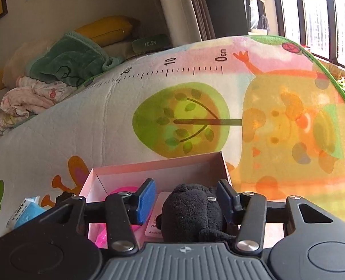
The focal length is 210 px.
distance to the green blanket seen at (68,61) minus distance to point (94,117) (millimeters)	433
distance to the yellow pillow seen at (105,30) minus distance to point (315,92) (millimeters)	532
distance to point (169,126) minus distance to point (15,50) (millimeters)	-578
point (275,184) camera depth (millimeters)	302
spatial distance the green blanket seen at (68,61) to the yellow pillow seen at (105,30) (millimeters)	223
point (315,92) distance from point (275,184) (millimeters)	190
